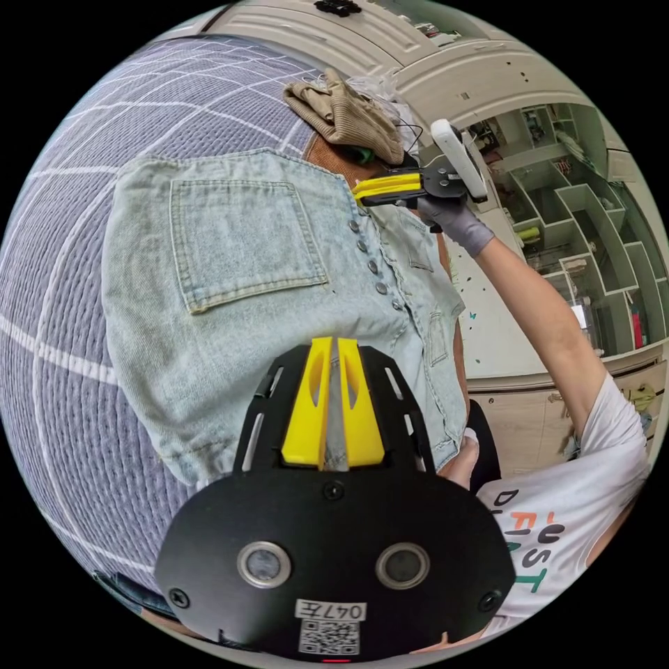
<question>How far away from the viewer does point column 497, row 302 sit?</question>
<answer>1.94 meters</answer>
<question>Depth estimate for point column 486, row 334, please.</question>
<answer>2.07 meters</answer>
<question>What's the depth to point column 506, row 344?</question>
<answer>1.87 meters</answer>
<question>How far is point column 489, row 296 from point column 497, row 302?</question>
<answer>0.12 meters</answer>
<question>Find the depth of point column 489, row 296.</question>
<answer>2.01 meters</answer>
<question>What's the 3D distance point column 486, row 334 to point column 506, row 344?</question>
<answer>0.30 meters</answer>
